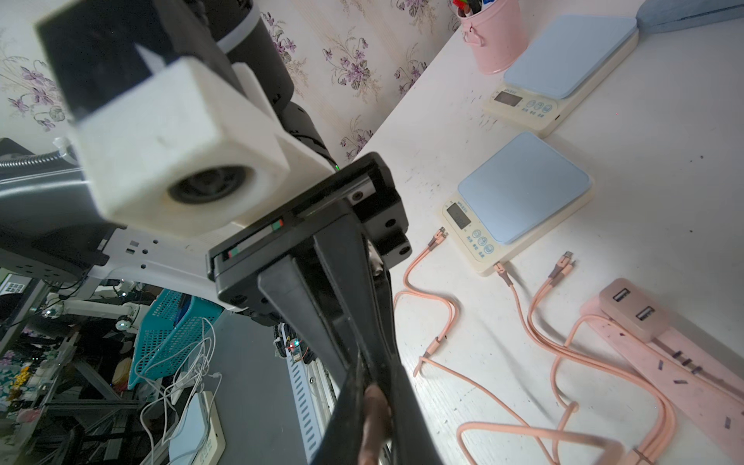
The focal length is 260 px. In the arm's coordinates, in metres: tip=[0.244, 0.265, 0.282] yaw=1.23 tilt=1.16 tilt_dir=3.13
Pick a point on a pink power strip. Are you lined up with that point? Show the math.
Pink power strip: pixel (683, 364)
Spot straight below the gripper: (382, 381)
Offset right in the picture ≈ 0.127 m
Offset up in the picture ≈ 0.024 m
Picture right, in the arm's axes = (cos(yaw), sin(yaw)) = (cos(1.23), sin(1.23)) = (0.334, 0.942)
Picture up, in the arm's axes = (-sin(yaw), cos(yaw)) = (-0.942, 0.334)
Move = offset right × picture right + offset up × picture up = 0.127 × (0.334, 0.942) + 0.024 × (-0.942, 0.334) = (0.020, 0.128) m
Target = tip + move = (0.244, 0.265) + (0.020, 0.128) = (0.264, 0.393) m
Length of the move = √(0.020² + 0.128²) = 0.130 m
Lined up (within 0.02 m)? 0.130 ≥ 0.02, so no
